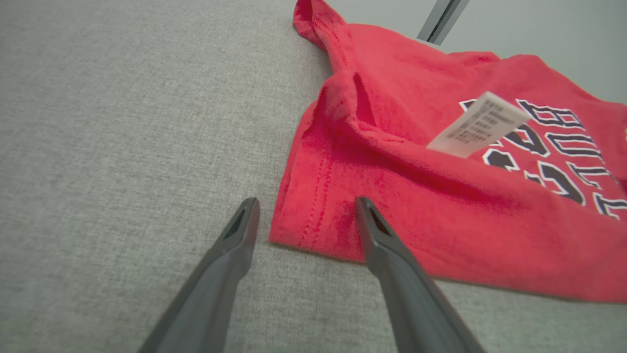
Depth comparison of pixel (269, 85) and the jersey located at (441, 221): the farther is pixel (269, 85).
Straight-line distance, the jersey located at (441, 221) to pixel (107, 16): 276 millimetres.
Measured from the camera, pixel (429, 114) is 174 millimetres away.
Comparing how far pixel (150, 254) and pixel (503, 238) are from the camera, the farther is pixel (503, 238).
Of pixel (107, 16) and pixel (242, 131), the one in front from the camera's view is pixel (242, 131).
